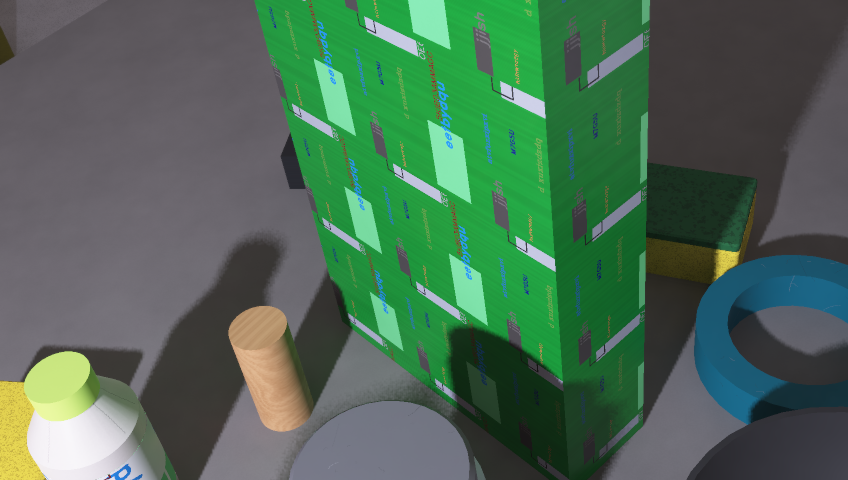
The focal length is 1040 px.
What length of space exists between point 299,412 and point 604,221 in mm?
225

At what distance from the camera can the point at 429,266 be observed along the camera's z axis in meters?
0.490

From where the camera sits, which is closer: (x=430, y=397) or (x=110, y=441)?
(x=110, y=441)

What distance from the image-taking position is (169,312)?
0.647 meters

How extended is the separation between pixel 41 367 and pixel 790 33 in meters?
0.579

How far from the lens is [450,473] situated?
37.7 centimetres

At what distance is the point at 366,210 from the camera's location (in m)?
0.509

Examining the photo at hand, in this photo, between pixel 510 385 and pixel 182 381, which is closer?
pixel 510 385

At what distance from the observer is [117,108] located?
0.823m

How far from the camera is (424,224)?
470mm

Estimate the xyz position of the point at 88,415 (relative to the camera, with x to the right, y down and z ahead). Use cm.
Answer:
(-15.1, 7.9, 47.1)

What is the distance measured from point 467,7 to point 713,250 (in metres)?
0.285

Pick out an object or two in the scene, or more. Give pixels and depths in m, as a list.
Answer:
- bottle (90, 425): 0.471 m

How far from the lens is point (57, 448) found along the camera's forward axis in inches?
18.53

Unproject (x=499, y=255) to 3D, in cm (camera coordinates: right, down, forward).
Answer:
(3.1, 0.6, 43.4)

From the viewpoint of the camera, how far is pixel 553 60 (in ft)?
1.137

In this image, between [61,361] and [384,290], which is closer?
[61,361]

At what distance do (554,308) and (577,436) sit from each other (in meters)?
0.093
